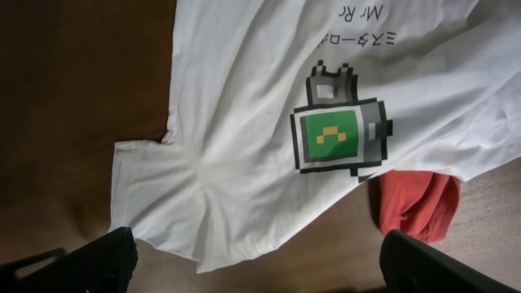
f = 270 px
**Is the white cloth at 216,198 currently to the left of your hand? Answer in JSON.**
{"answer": true}

**Consider the white cloth at 216,198. Is the red garment at 420,194 to its right or its left in the image? Answer in JSON.**
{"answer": "right"}

**Moving forward 330 millimeters, would the gripper's fingertips stop short of the red garment at 420,194? Answer in JSON.**
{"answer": false}

